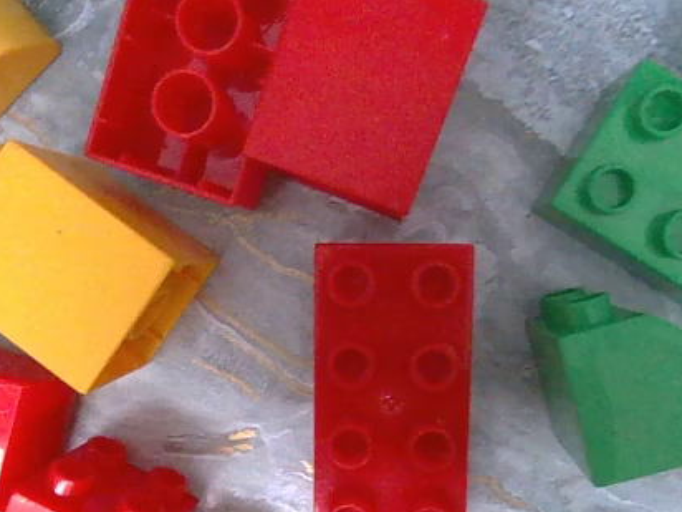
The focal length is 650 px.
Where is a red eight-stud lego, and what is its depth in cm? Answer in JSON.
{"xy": [391, 396], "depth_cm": 12.9}
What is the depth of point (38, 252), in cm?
11.9
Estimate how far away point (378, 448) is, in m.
0.13
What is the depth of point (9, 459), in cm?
13.9
